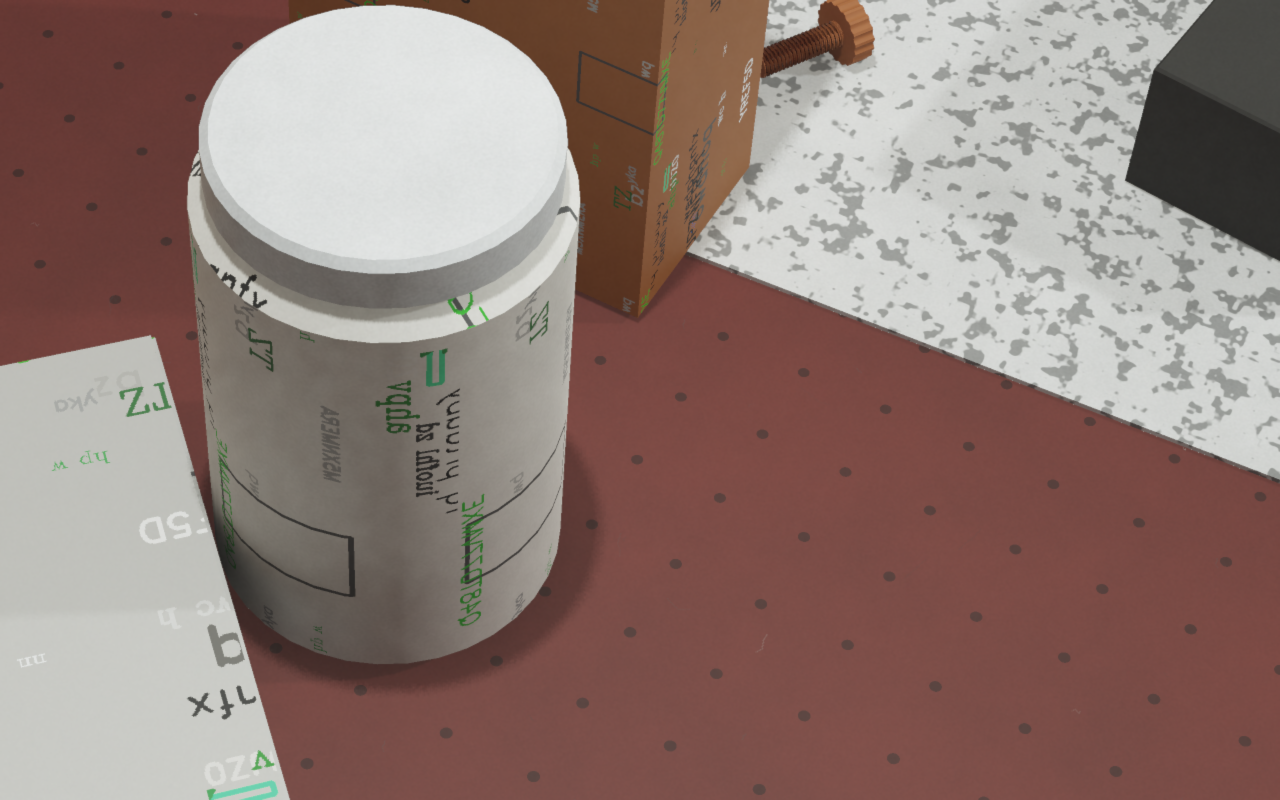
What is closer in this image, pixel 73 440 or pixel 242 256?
pixel 242 256

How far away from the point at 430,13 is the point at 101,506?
14.6cm

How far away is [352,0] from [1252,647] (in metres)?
0.275

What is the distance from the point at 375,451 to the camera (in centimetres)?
67.7

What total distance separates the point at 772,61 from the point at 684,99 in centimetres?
9.5

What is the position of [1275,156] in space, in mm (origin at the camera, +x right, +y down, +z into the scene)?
(167, -64, 819)

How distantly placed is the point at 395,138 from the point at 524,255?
0.121 ft

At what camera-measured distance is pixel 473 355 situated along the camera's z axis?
66.0cm

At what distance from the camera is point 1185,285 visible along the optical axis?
2.745ft

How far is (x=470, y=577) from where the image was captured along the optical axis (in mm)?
723

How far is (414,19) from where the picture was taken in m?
0.680

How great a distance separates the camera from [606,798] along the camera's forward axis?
28.69 inches

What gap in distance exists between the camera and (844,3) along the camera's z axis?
870mm

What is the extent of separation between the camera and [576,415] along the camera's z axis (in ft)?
2.622

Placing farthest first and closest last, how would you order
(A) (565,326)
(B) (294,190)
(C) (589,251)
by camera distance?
(C) (589,251) → (A) (565,326) → (B) (294,190)

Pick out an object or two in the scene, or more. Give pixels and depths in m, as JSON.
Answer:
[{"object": "bolt", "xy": [831, 36], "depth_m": 0.871}]

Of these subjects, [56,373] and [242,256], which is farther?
[56,373]

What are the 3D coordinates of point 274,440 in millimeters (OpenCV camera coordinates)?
(-80, 9, 685)
